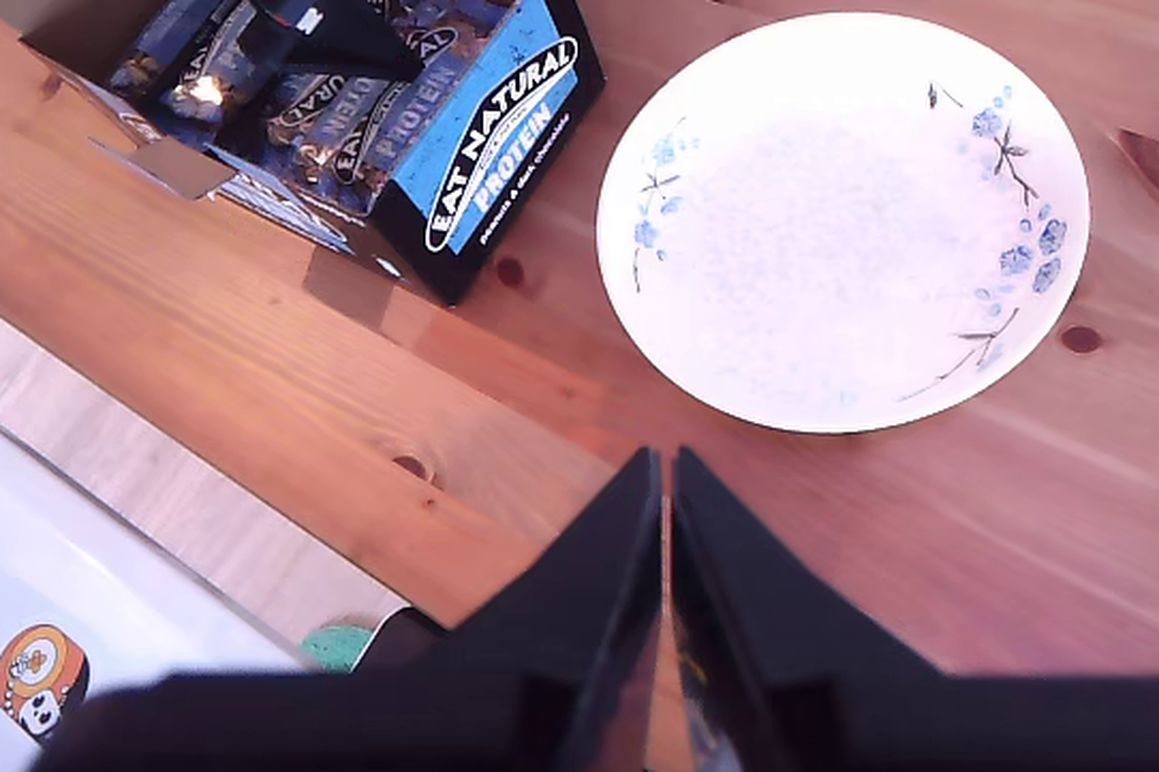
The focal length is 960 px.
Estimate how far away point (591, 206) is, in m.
0.458
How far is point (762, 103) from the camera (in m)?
0.443
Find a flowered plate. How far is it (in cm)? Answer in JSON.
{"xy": [845, 210], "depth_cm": 41.9}
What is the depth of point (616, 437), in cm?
40.3
